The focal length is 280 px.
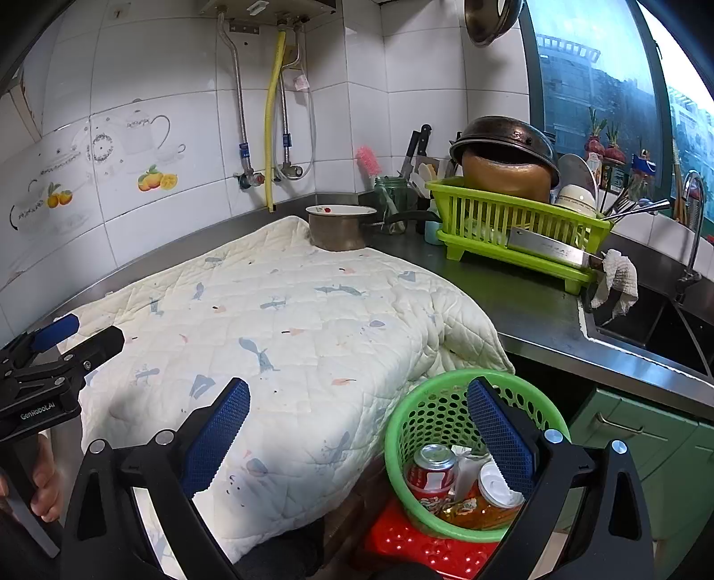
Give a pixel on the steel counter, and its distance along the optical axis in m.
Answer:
(513,304), 0.453 m

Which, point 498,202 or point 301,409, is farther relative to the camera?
point 498,202

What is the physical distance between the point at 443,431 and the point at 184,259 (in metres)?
0.670

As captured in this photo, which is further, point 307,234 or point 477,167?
point 307,234

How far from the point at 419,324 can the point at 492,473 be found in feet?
0.879

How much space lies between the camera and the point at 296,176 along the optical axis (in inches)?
28.13

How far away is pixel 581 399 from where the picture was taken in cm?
34.8

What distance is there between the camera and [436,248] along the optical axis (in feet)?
2.269

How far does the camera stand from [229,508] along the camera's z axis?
17.7cm

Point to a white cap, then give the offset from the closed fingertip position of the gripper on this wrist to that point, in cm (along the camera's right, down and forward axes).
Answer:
(497,485), offset (20.7, 23.1, 16.9)

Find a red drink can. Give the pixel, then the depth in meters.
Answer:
(431, 469), 0.330 meters

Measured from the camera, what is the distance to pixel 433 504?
331 mm

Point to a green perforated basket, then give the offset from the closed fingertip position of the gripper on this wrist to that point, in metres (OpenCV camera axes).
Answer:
(417, 417), offset (0.096, 0.143, 0.268)

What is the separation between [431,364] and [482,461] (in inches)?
7.83

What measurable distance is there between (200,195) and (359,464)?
25.78 inches

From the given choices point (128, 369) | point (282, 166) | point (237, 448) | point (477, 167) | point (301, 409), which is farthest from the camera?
point (282, 166)

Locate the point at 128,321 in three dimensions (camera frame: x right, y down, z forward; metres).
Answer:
(-0.488, 0.038, 0.439)

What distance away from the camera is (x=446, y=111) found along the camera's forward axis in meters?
0.686

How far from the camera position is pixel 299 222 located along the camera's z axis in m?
0.798

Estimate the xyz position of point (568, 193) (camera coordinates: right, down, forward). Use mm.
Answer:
(456, -236, 423)

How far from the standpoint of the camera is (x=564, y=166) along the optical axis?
488 millimetres
